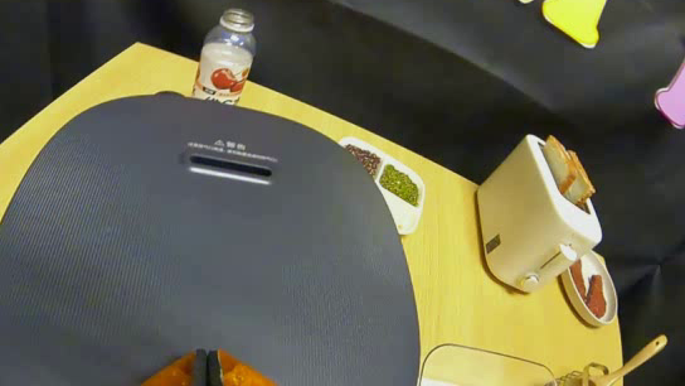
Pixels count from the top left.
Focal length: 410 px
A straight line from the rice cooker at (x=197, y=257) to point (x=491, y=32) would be 71 centimetres long.
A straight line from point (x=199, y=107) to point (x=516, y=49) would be 67 centimetres long.
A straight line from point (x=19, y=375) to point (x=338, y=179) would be 19 centimetres long.
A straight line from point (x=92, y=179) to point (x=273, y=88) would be 61 centimetres long.
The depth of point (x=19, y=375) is 9 centimetres.
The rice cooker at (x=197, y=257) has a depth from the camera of 16 centimetres.
